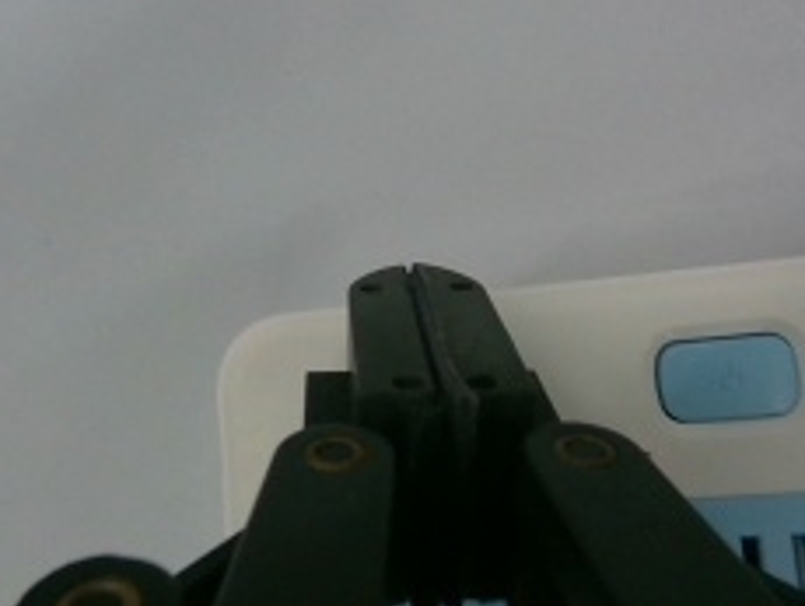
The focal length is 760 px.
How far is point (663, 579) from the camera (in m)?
0.055
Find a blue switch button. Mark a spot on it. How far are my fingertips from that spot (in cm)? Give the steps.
Where the fingertips would meet: pixel (414, 327), depth ~ 11.4 cm
Blue switch button: pixel (729, 376), depth ~ 10.4 cm
Forward = object depth - fingertip depth = 10.4 - 11.4 = -1.0 cm
Right of the fingertips ~ 4.3 cm
Down from the fingertips ~ 0.6 cm
Total distance = sqrt(forward**2 + right**2 + down**2) = sqrt((-1.0)**2 + 4.3**2 + 0.6**2) = 4.5 cm
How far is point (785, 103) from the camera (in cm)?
13.5
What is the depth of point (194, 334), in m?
0.153
